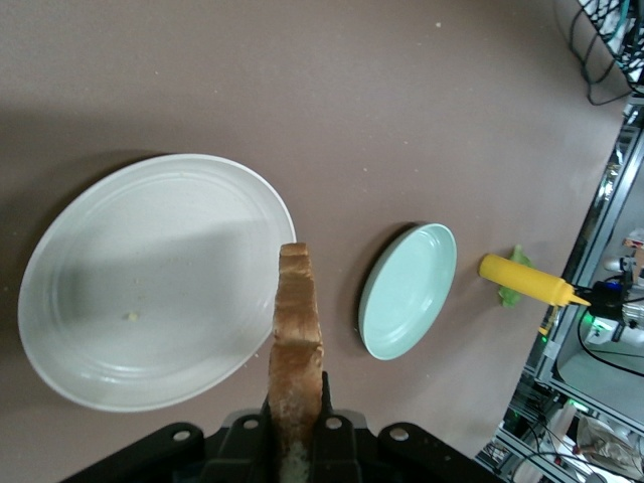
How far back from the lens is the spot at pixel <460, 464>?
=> It's about 10 cm away.
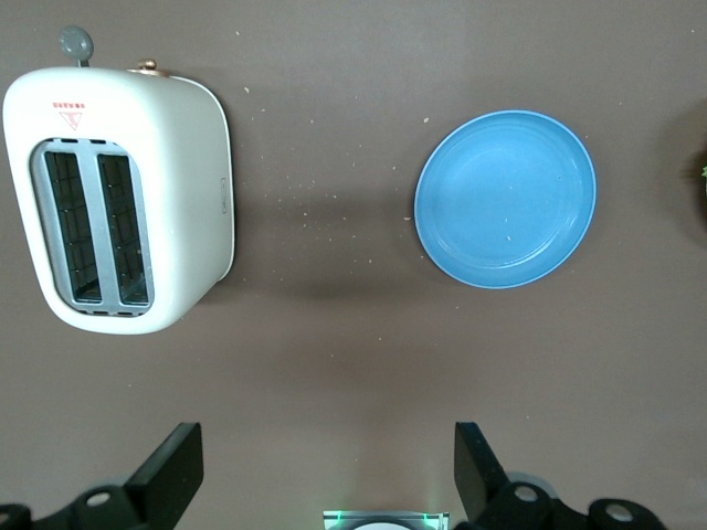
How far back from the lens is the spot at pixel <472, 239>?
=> It's about 50 cm away.
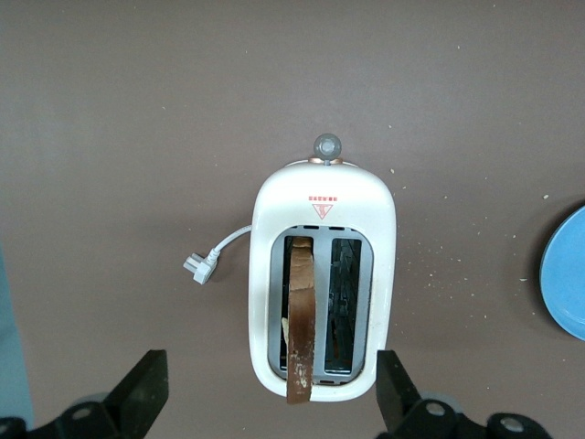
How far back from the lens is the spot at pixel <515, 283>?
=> It's about 46 cm away.
